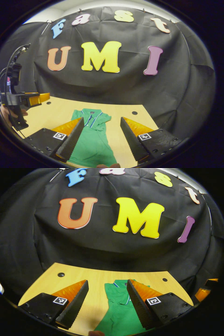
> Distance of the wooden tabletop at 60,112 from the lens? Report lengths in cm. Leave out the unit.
45.8
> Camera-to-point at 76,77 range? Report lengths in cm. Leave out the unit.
65.9
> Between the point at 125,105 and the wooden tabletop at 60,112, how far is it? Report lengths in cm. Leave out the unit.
61.4
